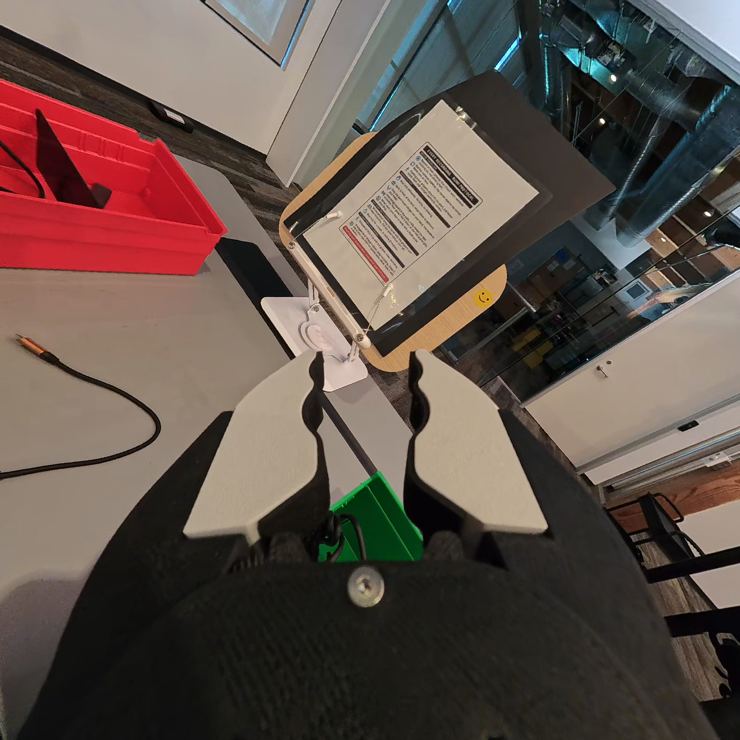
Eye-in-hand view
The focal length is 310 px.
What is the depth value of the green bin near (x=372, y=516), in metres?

0.379

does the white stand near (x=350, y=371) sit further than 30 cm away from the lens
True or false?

true

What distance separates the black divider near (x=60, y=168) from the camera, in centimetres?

39.5

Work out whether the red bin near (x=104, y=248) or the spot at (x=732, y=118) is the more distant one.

spot at (x=732, y=118)

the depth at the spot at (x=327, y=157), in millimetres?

3282

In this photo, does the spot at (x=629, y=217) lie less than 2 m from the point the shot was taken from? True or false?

false

